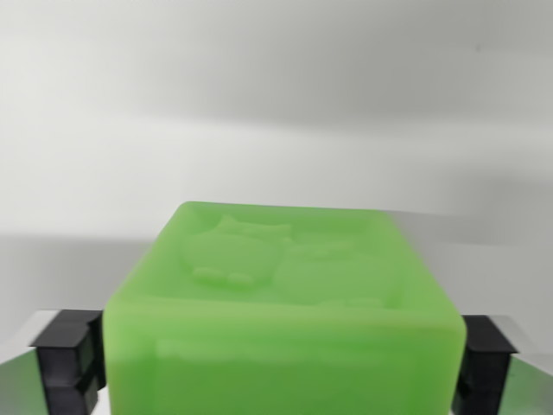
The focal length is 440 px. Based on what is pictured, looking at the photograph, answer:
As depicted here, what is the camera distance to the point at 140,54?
100 millimetres

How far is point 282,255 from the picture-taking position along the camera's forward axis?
8.8 centimetres

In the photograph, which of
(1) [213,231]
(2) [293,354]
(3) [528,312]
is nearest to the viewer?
(2) [293,354]

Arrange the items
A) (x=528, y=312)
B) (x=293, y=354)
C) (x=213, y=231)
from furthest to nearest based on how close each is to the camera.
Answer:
(x=528, y=312), (x=213, y=231), (x=293, y=354)

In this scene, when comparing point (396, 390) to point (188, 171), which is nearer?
point (396, 390)

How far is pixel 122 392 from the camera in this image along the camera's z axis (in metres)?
0.071

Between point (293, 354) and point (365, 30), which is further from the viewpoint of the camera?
point (365, 30)

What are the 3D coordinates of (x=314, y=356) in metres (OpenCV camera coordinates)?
(0.005, 0.023, 0.068)

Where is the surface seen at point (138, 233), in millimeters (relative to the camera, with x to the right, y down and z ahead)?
(-37, 6, 114)

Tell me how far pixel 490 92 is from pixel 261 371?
8.0 centimetres

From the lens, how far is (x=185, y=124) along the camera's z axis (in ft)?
0.344

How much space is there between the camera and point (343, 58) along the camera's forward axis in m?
0.100

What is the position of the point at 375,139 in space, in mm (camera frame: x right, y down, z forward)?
(22, -17, 106)

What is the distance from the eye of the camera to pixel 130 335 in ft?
0.222

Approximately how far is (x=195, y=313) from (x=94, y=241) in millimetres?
59

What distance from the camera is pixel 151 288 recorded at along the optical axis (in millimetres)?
74

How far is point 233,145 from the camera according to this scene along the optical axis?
10.6cm

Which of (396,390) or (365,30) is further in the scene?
(365,30)

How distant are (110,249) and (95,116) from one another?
34 mm

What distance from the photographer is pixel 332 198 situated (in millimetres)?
110

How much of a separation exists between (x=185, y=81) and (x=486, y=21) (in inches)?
2.70

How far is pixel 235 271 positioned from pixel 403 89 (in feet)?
0.189

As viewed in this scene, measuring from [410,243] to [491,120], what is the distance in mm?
35
